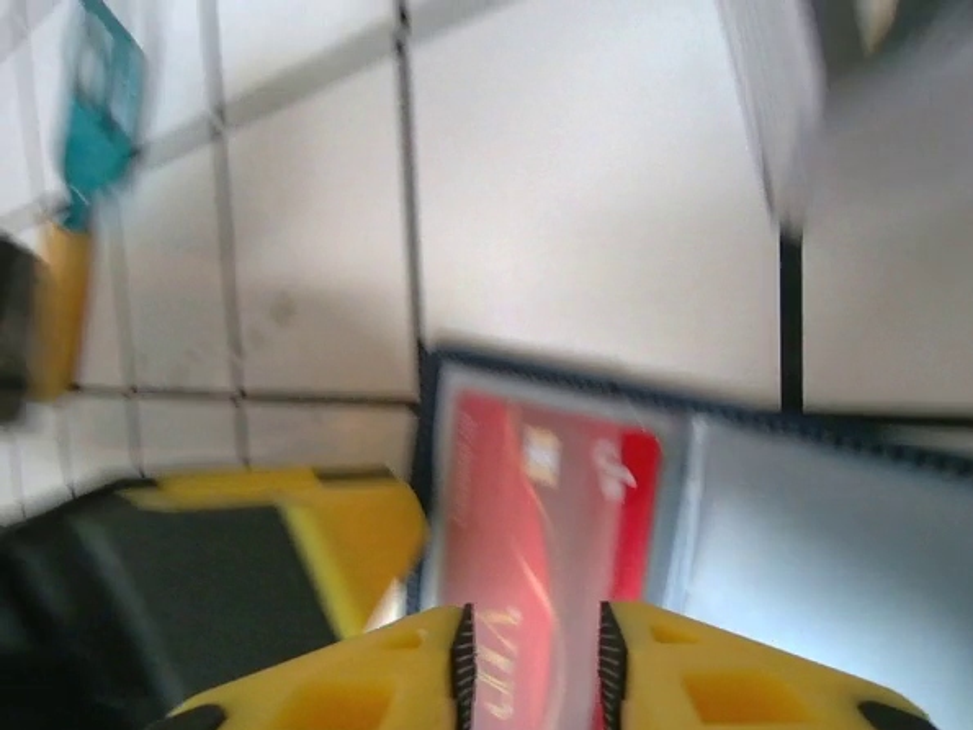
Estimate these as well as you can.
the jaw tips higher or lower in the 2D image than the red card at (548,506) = lower
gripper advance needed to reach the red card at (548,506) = 2.0 in
